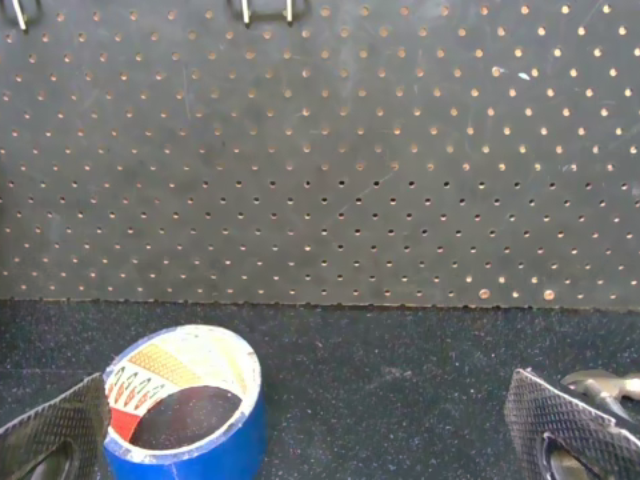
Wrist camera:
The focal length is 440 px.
the tape roll at pixel [184, 399] L/R: left
axial distance tip to the tape roll at pixel [184, 399]: 12.7 cm
